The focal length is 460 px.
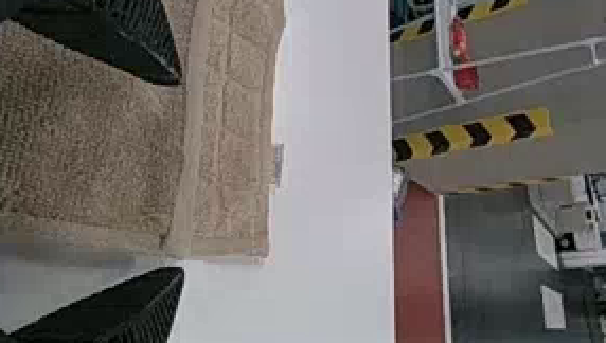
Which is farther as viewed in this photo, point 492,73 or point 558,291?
point 558,291

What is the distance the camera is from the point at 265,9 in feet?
0.929

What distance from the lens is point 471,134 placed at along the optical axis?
6.595 feet

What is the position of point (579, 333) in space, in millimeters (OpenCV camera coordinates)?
(5067, 2982, 7866)

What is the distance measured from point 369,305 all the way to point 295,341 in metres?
0.090

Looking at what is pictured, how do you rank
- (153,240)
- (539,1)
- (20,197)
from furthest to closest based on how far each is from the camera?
(539,1) > (153,240) > (20,197)

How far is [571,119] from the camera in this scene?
176.1 cm

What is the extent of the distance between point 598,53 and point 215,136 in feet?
6.597

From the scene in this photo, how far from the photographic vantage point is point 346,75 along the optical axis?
37.1 centimetres

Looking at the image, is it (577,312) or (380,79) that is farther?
(577,312)

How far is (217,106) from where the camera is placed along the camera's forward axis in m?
0.239

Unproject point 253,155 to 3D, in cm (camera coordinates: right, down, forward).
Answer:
(-2.6, -0.9, 25.3)

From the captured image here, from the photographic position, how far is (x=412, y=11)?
2397mm

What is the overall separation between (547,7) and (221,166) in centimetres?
218.7

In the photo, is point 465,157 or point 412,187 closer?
point 465,157

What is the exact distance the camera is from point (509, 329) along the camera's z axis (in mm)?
3953

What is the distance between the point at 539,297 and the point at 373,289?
5.979 m

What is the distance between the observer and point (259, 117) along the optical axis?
10.36 inches

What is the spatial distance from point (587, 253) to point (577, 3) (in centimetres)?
727.9

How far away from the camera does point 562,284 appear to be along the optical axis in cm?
717.7

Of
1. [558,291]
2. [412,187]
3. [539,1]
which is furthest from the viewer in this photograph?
[558,291]

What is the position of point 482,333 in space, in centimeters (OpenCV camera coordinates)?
(132.6, 120.2, 326.4)

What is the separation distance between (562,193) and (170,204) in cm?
701.9
